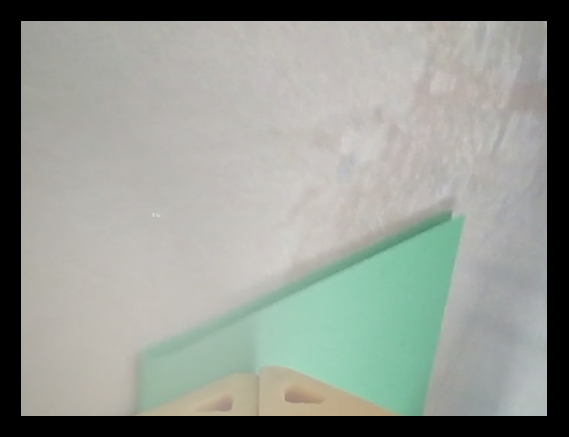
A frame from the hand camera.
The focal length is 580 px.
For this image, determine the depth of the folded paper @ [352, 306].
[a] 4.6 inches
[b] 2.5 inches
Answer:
[a]
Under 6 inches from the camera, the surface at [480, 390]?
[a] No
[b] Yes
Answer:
[a]
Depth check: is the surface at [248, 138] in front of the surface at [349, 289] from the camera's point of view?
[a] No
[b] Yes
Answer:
[b]
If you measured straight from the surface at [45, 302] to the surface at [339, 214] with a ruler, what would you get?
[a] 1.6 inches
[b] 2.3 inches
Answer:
[b]
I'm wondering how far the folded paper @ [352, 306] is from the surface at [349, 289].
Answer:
0.2 inches.
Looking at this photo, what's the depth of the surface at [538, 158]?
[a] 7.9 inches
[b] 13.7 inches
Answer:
[a]
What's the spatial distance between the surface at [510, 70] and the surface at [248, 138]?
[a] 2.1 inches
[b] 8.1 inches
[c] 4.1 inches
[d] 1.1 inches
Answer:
[c]
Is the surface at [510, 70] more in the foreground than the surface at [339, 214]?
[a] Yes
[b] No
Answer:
[b]
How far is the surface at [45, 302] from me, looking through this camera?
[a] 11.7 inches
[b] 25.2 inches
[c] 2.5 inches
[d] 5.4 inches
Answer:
[c]
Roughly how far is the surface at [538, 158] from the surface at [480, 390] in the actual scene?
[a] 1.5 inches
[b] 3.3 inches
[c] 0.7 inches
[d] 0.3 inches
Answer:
[b]
